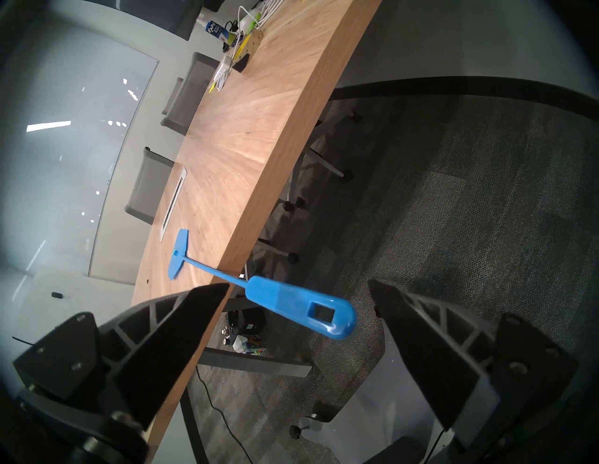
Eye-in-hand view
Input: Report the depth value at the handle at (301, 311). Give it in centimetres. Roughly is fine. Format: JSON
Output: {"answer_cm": 14}
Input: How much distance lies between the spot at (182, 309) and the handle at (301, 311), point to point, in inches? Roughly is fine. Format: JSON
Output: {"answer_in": 3}
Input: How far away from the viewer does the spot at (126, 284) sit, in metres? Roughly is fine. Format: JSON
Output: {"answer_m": 2.75}
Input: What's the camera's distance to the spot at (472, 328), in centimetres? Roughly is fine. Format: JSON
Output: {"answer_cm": 6}
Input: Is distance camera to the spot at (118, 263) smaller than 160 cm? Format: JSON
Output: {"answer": false}
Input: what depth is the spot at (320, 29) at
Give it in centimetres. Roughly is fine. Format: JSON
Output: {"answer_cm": 25}
